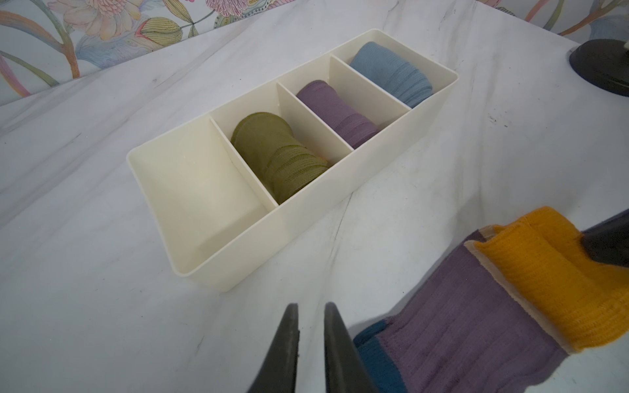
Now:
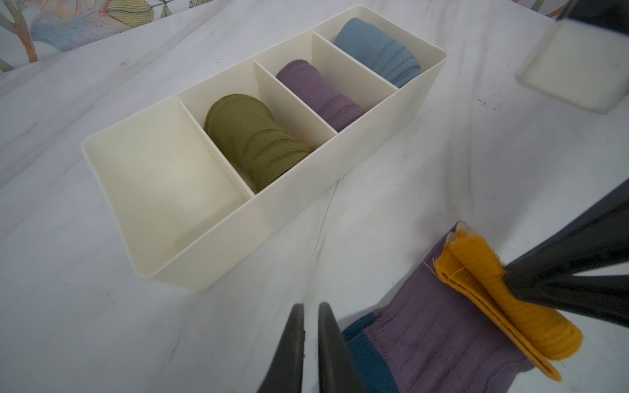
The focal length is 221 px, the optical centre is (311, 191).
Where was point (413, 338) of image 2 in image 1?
[423, 346]
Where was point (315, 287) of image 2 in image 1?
[329, 293]
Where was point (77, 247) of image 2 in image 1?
[114, 247]
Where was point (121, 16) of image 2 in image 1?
[154, 36]
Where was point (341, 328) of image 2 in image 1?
[351, 332]
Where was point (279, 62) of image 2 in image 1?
[300, 82]
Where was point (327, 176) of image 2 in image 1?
[342, 188]
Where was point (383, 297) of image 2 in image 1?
[394, 305]
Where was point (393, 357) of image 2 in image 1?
[404, 363]
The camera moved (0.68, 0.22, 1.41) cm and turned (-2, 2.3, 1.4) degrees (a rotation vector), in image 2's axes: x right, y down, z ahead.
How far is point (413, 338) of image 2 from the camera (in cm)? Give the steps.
In image 1: (423, 346)
Lens distortion: small, but non-square pixels can throw off triangulation
Depth: about 15.6 cm
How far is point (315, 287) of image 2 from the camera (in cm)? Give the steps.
In image 1: (329, 293)
Lens distortion: small
With the camera's turn undone = (329, 293) rotated by (2, -2.3, -1.4) degrees = (322, 283)
Disparity in x = 322 - 315 = 7 px, too small to triangulate
Depth: about 17.7 cm
